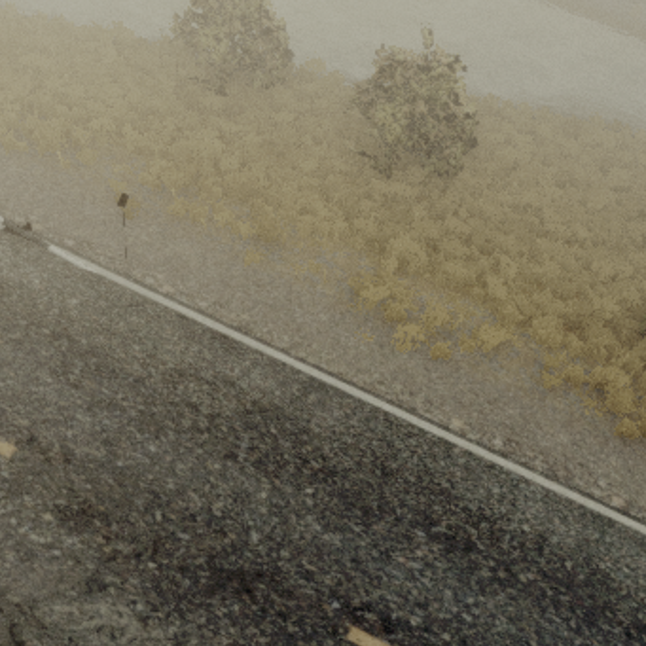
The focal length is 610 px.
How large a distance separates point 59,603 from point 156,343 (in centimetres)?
419

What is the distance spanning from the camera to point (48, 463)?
28.4ft

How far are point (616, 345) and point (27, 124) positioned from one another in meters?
14.0

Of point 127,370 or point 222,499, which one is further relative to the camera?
point 127,370

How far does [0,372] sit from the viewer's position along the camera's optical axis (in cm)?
948

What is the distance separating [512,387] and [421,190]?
243 inches

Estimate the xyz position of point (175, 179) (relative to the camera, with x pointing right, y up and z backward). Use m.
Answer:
(-3.22, 3.18, -13.35)

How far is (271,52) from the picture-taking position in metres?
16.3

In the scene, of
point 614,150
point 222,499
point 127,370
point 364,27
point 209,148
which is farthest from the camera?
point 364,27

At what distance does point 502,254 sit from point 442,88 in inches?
176

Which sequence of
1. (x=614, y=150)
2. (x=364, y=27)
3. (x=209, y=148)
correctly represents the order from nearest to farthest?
(x=209, y=148) < (x=614, y=150) < (x=364, y=27)

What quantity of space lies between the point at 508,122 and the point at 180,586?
56.1ft

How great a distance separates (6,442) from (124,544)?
7.52ft

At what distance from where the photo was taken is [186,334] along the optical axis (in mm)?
10728

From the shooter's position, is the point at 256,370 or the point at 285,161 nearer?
the point at 256,370

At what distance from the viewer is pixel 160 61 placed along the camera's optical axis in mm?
16695

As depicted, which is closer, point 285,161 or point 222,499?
point 222,499

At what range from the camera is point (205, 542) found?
27.3 ft

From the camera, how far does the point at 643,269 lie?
14.8 m

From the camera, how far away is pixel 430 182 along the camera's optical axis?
15.8 meters

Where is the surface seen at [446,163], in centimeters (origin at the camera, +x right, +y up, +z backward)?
(314, 404, -1509)

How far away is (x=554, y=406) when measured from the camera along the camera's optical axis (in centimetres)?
1143

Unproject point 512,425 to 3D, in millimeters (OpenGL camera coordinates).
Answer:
(3461, -1847, -10943)
